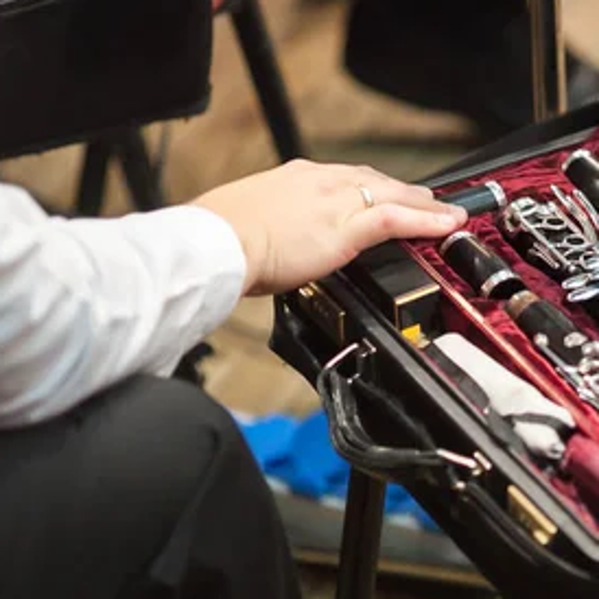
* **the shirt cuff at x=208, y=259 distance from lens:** 154 centimeters
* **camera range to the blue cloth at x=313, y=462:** 222 centimeters
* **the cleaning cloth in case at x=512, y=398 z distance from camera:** 163 centimeters
